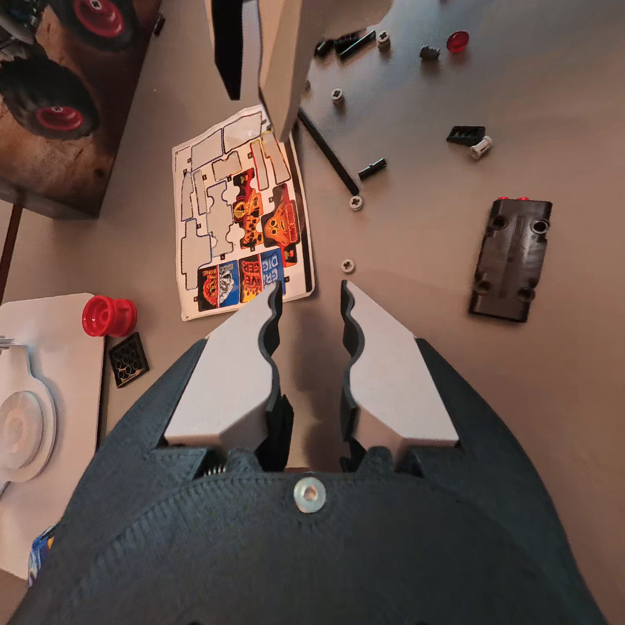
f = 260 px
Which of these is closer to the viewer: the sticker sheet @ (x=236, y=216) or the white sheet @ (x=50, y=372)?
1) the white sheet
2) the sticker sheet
2
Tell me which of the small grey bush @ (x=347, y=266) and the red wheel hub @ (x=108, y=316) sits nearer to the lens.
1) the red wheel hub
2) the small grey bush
2
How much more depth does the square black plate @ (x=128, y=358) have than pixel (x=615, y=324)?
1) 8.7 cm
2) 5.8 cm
1
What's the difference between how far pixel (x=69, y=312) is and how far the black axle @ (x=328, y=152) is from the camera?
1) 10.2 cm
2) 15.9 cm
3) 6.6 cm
3
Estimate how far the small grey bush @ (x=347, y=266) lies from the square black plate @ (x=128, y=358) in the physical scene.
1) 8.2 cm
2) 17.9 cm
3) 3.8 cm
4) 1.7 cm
2
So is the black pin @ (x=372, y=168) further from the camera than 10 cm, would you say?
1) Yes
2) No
1
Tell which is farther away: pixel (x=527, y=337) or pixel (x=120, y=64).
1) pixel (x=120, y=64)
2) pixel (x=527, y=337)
1
